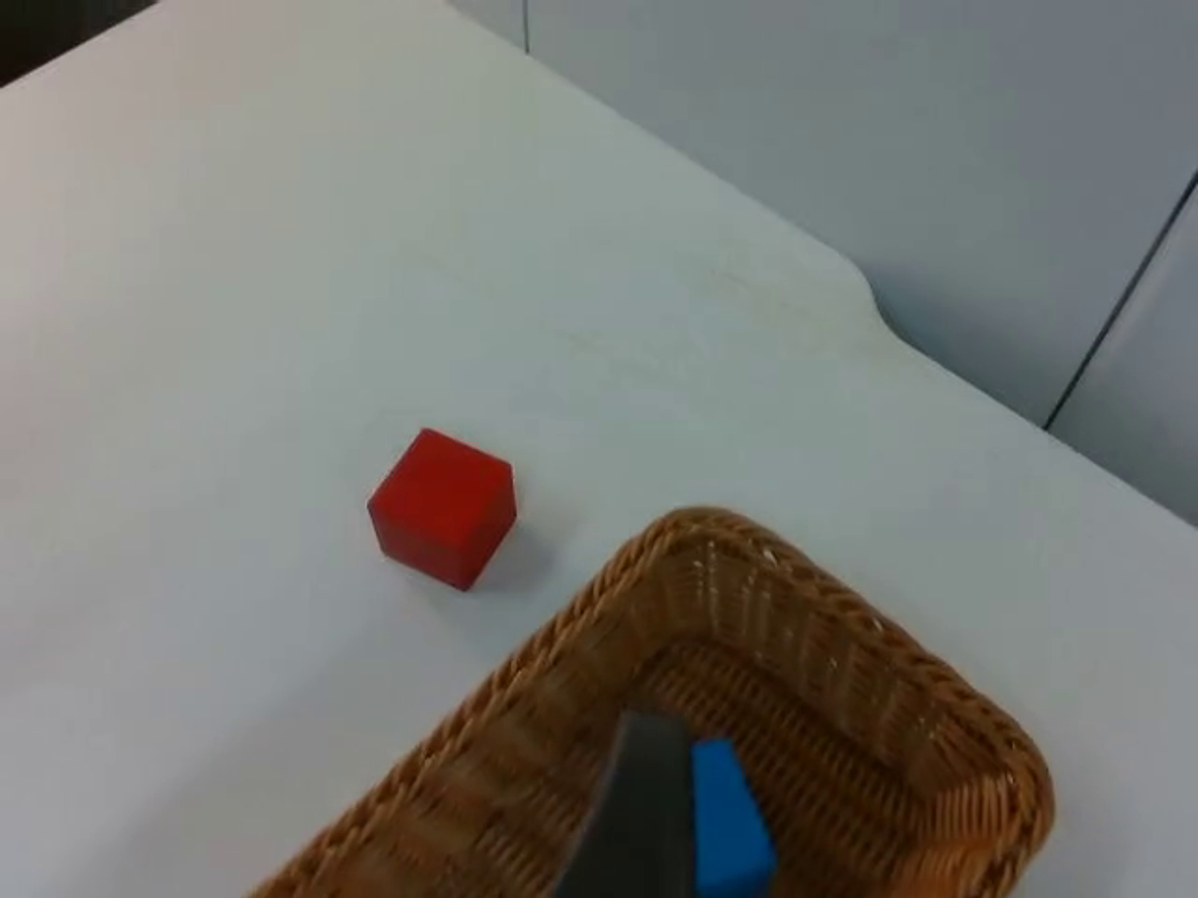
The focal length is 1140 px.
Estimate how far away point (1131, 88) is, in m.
0.477
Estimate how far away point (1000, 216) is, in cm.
56.9
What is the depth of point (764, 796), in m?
0.482
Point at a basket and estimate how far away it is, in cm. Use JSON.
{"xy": [895, 784], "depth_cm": 48.3}
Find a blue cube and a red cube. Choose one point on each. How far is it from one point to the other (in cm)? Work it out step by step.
Blue cube: at (734, 852), depth: about 41.3 cm
Red cube: at (442, 509), depth: about 51.1 cm
Gap across the image: about 17.0 cm
Depth gap = 51.1 - 41.3 = 9.8 cm
Straight-line distance = sqrt(gap across the image^2 + depth gap^2) = sqrt(17.0^2 + 9.8^2) = 19.6 cm
